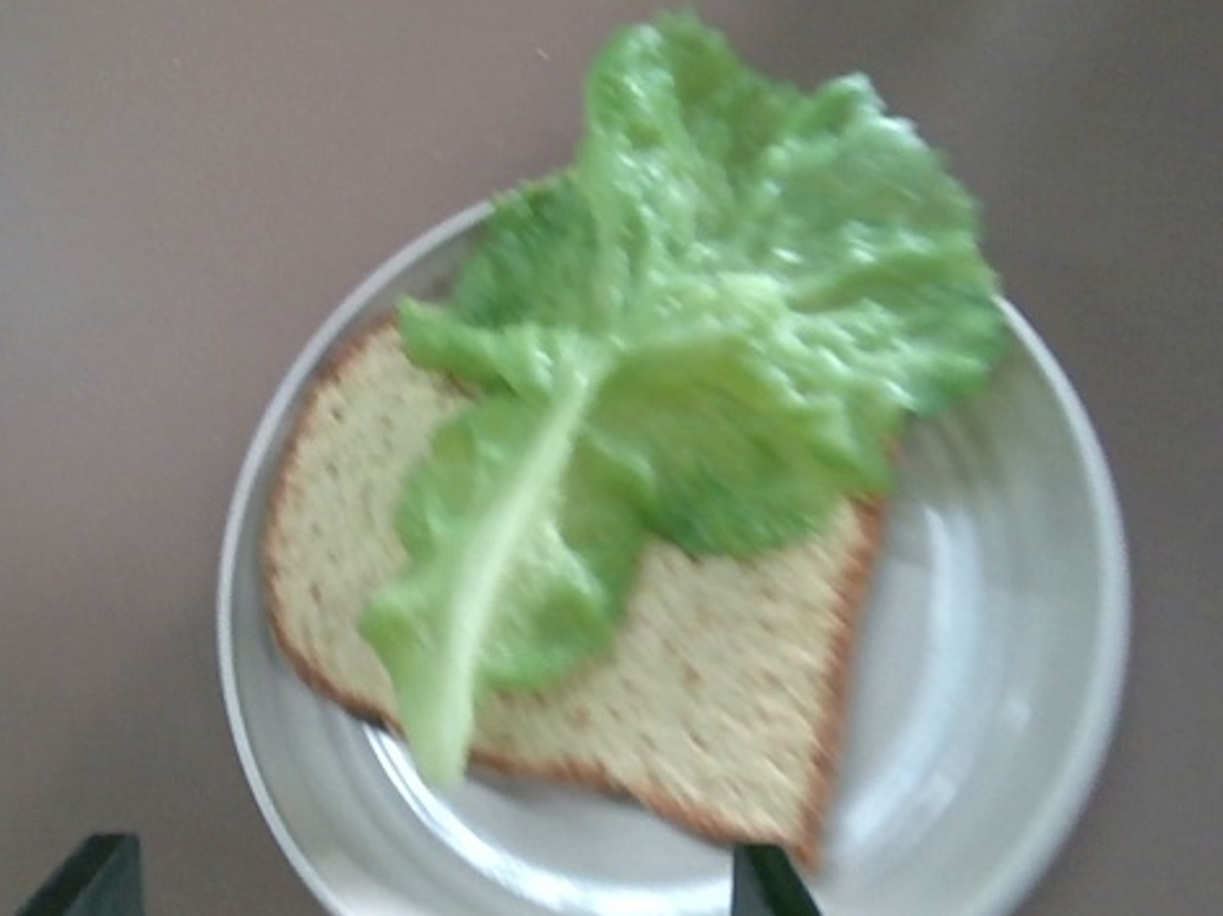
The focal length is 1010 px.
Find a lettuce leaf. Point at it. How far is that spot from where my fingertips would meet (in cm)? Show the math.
Where the fingertips would meet: pixel (444, 862), depth ~ 16.4 cm
Lettuce leaf: pixel (698, 323), depth ~ 20.7 cm
Ahead = object depth - fingertip depth = 20.7 - 16.4 = 4.3 cm
Right of the fingertips ~ 4.9 cm
Down from the fingertips ~ -9.5 cm
Straight-line distance = sqrt(ahead**2 + right**2 + down**2) = sqrt(4.3**2 + 4.9**2 + (-9.5)**2) = 11.5 cm
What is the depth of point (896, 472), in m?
0.229
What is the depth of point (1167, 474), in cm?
21.9
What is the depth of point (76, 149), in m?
0.346
